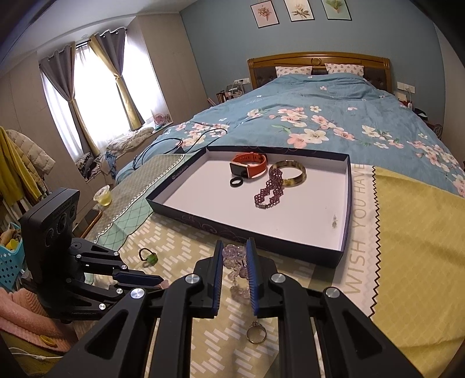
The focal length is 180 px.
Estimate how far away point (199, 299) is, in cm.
7.0
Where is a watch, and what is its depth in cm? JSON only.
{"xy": [239, 168], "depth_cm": 30.1}
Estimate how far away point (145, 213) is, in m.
0.306
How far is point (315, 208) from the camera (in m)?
0.219
